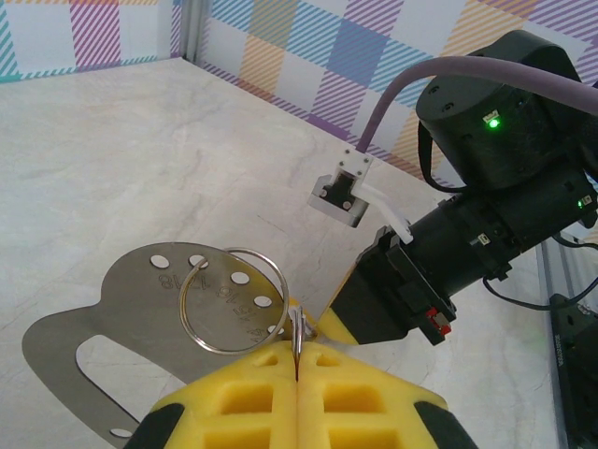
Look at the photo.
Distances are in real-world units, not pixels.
- Between the spot at (309, 311) and the spot at (212, 46), what's the distance?
- 65.1 cm.
- Which object, the spot at (227, 183) or the spot at (521, 232), has more distance to the camera?
- The spot at (227, 183).
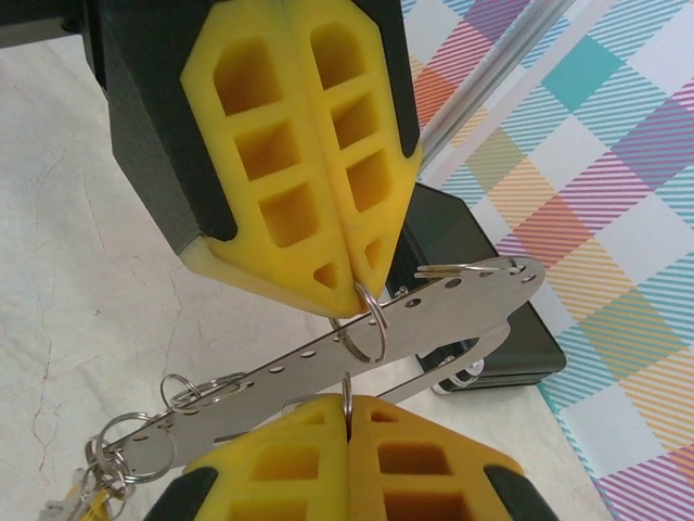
- Between the spot at (499, 460) and the spot at (690, 307), what's the distance?
- 57.4 cm.
- Which object, the spot at (690, 307) or the spot at (499, 460), has more distance to the camera?
- The spot at (690, 307).
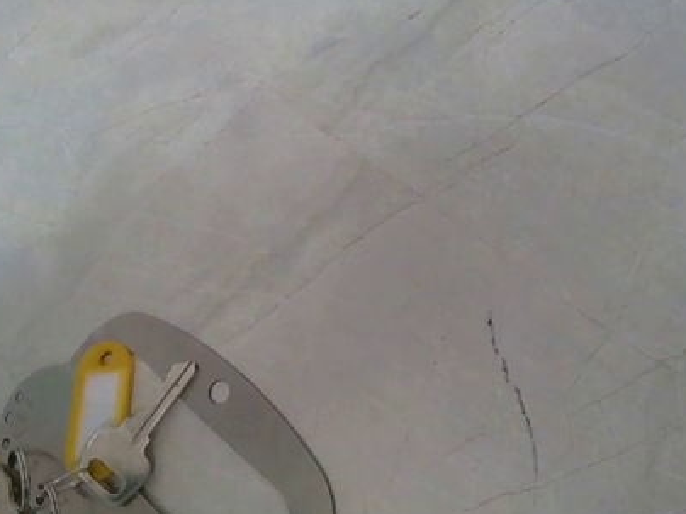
- Between the plate at (298, 492) and the spot at (11, 258), what's the distance?
- 16.8 cm.
- Which object, the plate at (298, 492) or the spot at (258, 43), has more distance to the camera?
- The spot at (258, 43).
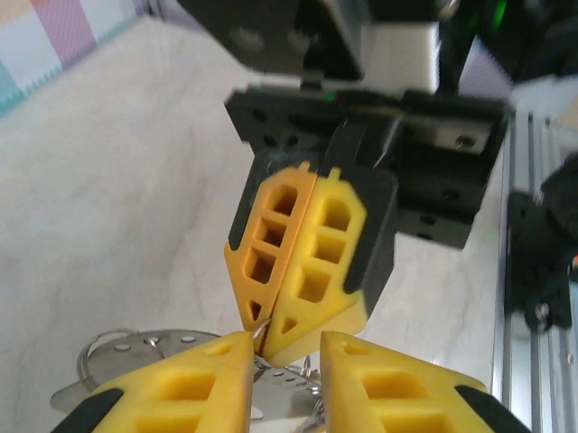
- Between the spot at (110, 90) and the plate at (126, 357), what's the distance?
- 56.8 cm.
- Which object, the spot at (110, 90) or the spot at (524, 390), has more distance to the camera?
- The spot at (110, 90).
